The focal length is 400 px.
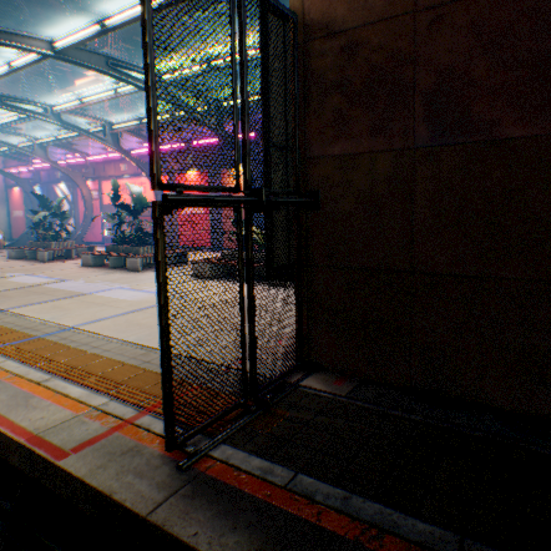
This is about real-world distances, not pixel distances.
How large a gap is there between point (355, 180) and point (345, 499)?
3555 mm

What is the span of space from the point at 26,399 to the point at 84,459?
189 cm

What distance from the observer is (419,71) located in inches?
174

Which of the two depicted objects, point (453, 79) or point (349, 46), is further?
point (349, 46)

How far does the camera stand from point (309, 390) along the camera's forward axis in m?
5.24

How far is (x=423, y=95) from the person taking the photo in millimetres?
4447

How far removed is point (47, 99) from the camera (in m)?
38.5

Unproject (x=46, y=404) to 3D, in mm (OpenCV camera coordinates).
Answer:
(-2825, 1588, 5179)

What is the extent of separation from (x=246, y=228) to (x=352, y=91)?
2.24m

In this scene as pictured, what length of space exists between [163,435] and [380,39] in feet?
16.9

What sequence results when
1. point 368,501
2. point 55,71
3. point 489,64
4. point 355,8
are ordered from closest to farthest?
point 368,501, point 489,64, point 355,8, point 55,71

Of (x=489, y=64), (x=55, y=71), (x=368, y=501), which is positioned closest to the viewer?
(x=368, y=501)

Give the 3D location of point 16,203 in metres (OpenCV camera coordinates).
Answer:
(-22.23, -6.29, 35.19)

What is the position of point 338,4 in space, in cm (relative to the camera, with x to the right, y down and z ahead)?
(81, -344, 484)

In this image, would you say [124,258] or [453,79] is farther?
[124,258]

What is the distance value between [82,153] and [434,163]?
2713cm

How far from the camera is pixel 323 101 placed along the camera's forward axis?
5.16m

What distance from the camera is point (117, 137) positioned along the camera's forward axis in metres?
20.6

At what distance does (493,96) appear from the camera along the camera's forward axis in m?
4.05

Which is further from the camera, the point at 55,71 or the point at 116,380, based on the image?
the point at 55,71

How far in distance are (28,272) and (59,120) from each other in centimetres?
706

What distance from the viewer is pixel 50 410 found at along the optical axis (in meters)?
5.01

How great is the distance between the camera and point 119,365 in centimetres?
631
